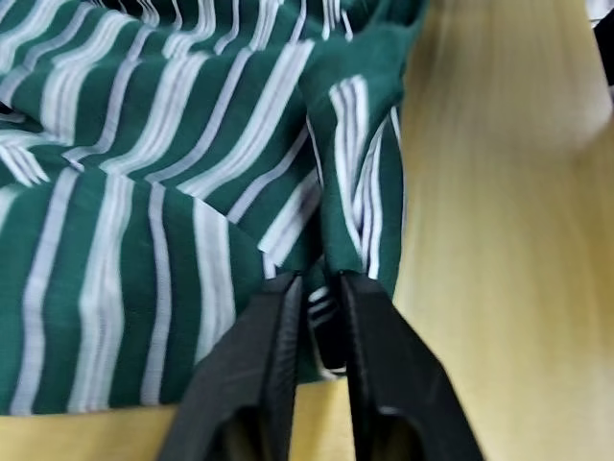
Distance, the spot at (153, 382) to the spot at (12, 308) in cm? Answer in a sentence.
Measured in 3D, the distance from the spot at (153, 382) to the spot at (12, 308) is 5.5 centimeters.
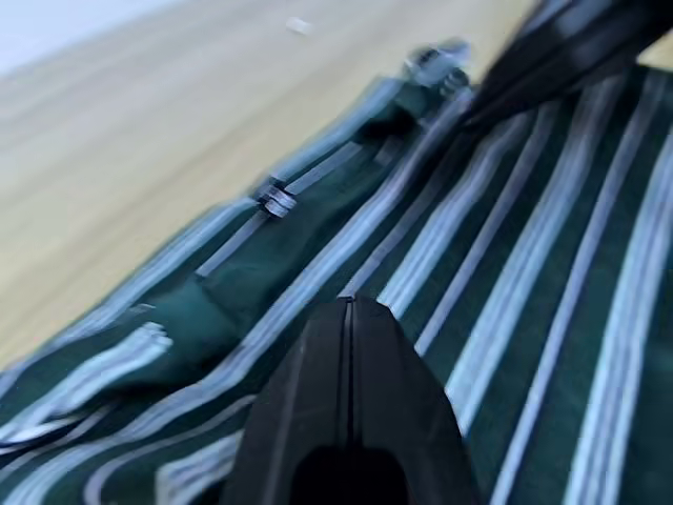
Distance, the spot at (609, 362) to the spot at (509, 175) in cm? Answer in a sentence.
Measured in 3D, the distance from the spot at (609, 362) to the spot at (509, 175) is 10.1 centimeters.
